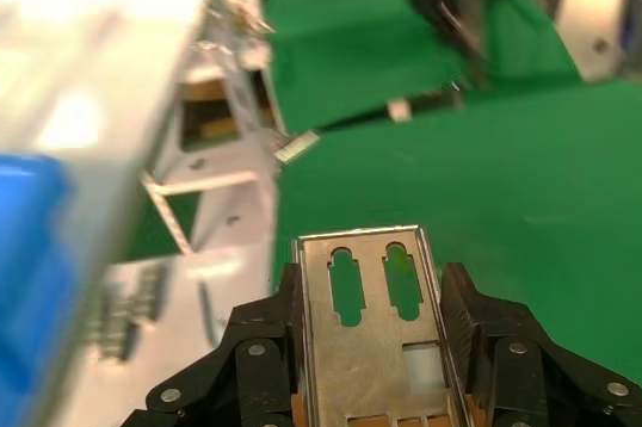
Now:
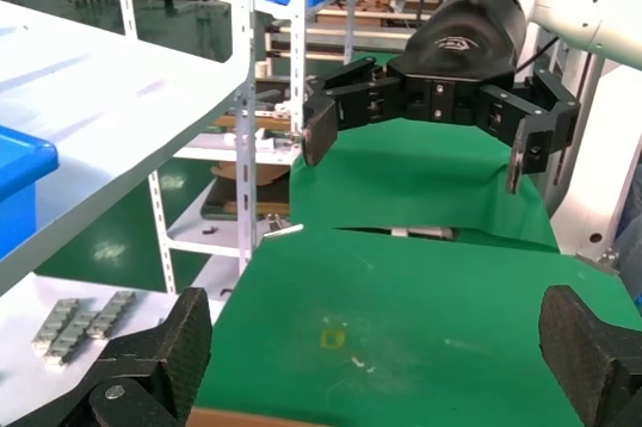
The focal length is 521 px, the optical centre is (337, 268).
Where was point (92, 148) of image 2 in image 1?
[77, 132]
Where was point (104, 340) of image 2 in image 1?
[152, 324]
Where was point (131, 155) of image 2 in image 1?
[132, 125]
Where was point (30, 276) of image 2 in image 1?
hidden
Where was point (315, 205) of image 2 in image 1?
[304, 102]
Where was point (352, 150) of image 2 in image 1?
[326, 29]
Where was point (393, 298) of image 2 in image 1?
[449, 188]
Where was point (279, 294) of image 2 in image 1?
[324, 221]
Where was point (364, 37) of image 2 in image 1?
out of view
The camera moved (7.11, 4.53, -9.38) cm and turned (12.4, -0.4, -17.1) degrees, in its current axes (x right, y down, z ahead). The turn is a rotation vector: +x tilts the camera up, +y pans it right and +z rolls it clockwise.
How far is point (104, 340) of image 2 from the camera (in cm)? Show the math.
Same point in image 1: (152, 324)
Lens distortion: small
Without the rotation = (152, 324) rotated by (-12.4, 0.4, 17.1) degrees = (124, 381)
Parallax in y = 381 - 340 = 41 px
Pixels from centre = 381 - 268 = 113 px
Depth = (focal length × move down - pixels from centre × move ahead) / parallax = (521 × 4.53 - 113 × (-9.38)) / 41 = (2360.13 - (-1059.94)) / 41 = 3420.07 / 41 = 83.4 cm
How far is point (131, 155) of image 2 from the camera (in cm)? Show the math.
Same point in image 1: (132, 125)
Lens distortion: small
Without the rotation = (132, 125) rotated by (-12.4, 0.4, 17.1) degrees = (178, 190)
Parallax in x = 178 - 131 = 47 px
Pixels from centre = 178 - 337 = -159 px
Depth = (focal length × move right - pixels from centre × move ahead) / parallax = (521 × 7.11 - (-159) × (-9.38)) / 47 = (3704.31 - 1491.42) / 47 = 2212.89 / 47 = 47.1 cm
